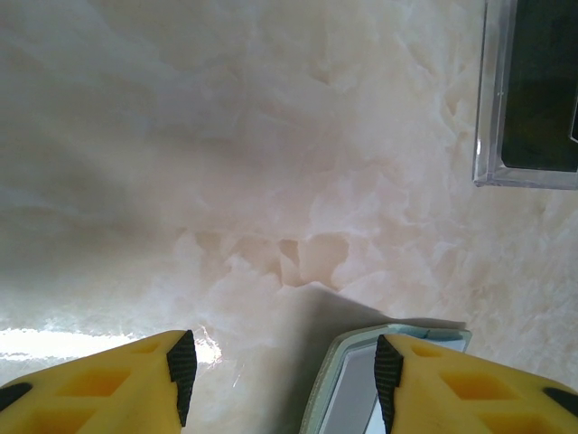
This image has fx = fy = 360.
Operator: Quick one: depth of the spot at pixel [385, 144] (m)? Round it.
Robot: approximately 0.17 metres
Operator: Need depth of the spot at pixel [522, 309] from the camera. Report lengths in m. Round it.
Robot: approximately 0.30 metres
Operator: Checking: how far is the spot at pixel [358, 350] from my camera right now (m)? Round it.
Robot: approximately 0.17 metres
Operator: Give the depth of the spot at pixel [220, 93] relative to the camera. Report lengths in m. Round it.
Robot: approximately 0.12 metres
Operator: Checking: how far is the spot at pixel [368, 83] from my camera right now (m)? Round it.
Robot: approximately 0.15 metres
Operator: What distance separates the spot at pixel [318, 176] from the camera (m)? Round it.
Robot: approximately 0.15 metres
